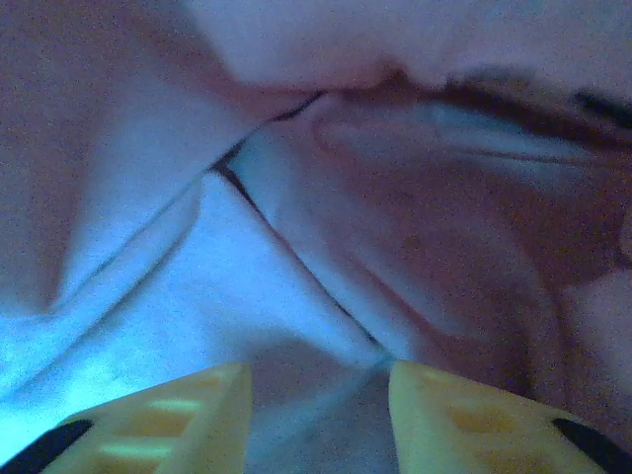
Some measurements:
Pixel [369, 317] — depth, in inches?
5.0 in
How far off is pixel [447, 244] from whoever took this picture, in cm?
14.8 cm
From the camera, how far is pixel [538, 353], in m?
0.135 m
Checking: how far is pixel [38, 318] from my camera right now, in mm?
107 mm
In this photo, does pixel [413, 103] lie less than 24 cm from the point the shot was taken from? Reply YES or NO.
YES
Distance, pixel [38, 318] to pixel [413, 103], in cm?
16.1 cm
